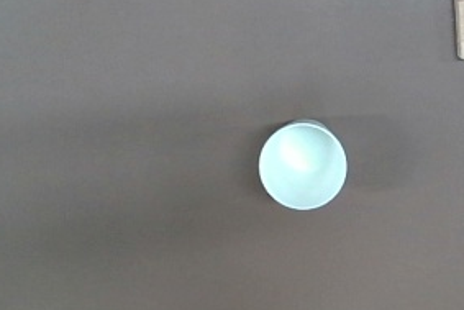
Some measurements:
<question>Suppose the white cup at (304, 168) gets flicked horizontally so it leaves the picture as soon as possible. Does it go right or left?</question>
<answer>right</answer>
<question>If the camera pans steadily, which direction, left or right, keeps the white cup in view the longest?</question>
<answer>right</answer>
